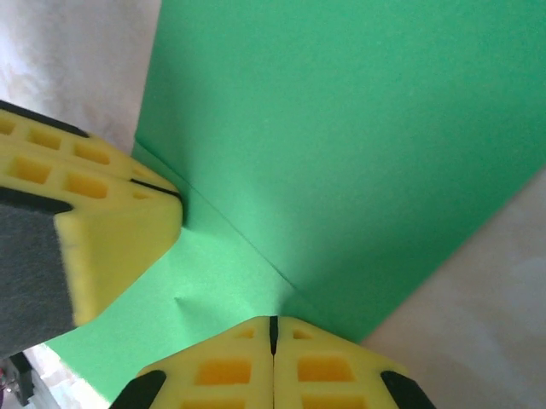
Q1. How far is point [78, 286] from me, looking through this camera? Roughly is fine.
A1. 8 centimeters

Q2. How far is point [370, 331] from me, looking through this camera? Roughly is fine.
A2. 8 centimeters

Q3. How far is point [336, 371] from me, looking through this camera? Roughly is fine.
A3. 7 centimeters

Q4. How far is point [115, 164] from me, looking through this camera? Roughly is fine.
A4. 10 centimeters

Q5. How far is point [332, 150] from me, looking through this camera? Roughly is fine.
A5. 7 centimeters

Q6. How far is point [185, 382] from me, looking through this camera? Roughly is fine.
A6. 6 centimeters

